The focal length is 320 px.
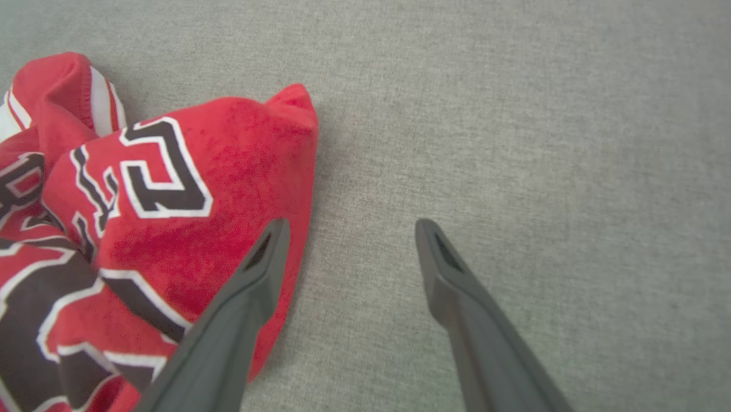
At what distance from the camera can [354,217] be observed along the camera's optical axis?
0.16 metres

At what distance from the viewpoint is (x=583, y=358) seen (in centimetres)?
13.0

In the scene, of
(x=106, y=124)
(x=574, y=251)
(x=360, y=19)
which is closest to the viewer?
(x=574, y=251)

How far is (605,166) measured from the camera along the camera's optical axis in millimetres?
156

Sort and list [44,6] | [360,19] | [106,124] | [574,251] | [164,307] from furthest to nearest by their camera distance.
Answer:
[44,6] → [360,19] → [106,124] → [574,251] → [164,307]

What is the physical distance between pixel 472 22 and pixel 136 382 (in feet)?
0.79

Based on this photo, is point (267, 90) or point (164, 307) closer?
point (164, 307)

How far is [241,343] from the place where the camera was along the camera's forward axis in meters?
0.07

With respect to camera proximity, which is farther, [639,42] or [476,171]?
[639,42]

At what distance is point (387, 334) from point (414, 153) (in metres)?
0.09

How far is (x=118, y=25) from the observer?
0.24m

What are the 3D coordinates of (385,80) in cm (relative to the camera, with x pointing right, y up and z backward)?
(1.2, 7.3, -18.6)

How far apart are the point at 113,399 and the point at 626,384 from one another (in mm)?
189

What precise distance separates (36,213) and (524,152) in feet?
0.74

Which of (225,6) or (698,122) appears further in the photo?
(225,6)

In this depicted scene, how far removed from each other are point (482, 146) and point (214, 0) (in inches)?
8.96

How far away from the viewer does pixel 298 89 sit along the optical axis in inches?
6.27

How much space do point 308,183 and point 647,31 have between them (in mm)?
217

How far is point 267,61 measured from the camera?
0.20m

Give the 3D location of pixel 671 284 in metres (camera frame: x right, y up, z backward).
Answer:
(0.131, -0.034, -0.136)

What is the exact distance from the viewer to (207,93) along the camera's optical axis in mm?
198

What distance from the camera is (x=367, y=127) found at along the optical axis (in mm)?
175

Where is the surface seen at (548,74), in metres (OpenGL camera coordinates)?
(0.101, 0.073, -0.178)
